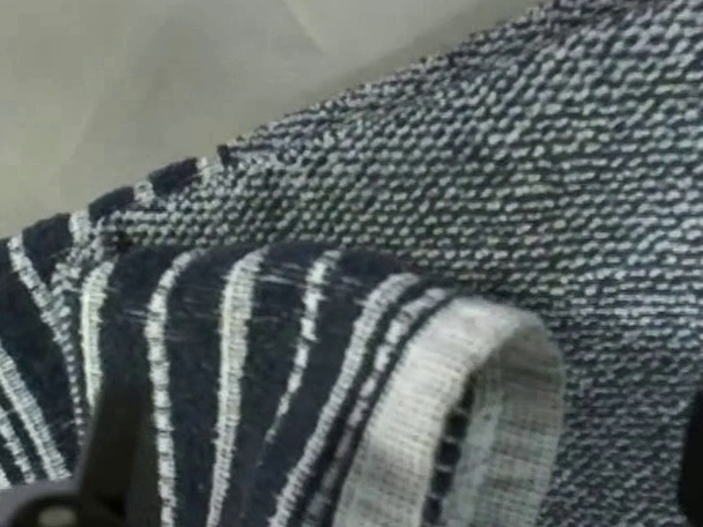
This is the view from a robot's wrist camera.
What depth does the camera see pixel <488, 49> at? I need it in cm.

approximately 25.4 cm

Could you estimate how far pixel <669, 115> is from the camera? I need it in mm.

approximately 246 mm

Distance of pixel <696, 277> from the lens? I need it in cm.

approximately 25.1 cm

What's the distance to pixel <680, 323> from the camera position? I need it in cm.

approximately 25.3 cm

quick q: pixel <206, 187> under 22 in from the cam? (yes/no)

yes

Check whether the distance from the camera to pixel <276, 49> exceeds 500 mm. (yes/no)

no

